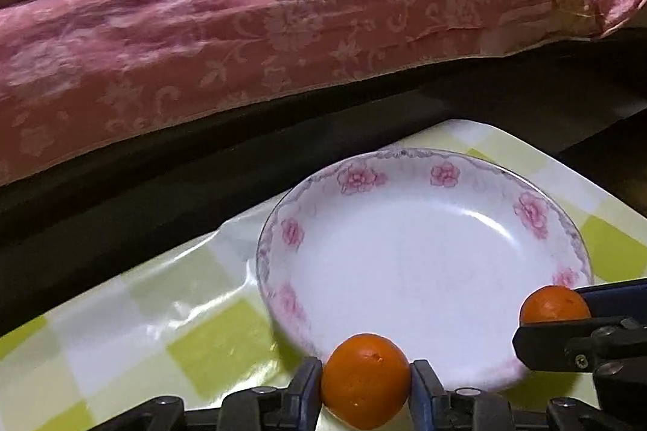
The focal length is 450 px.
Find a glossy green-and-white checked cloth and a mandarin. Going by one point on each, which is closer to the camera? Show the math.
Glossy green-and-white checked cloth: pixel (182, 323), depth ≈ 23.7 cm
Mandarin: pixel (367, 380), depth ≈ 14.0 cm
Compare the depths: 14.0 < 23.7
Closer to the camera: mandarin
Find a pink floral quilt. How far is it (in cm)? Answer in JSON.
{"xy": [105, 12], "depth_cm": 20.4}
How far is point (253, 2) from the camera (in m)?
0.248
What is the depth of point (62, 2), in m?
0.190
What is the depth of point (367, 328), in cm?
23.2
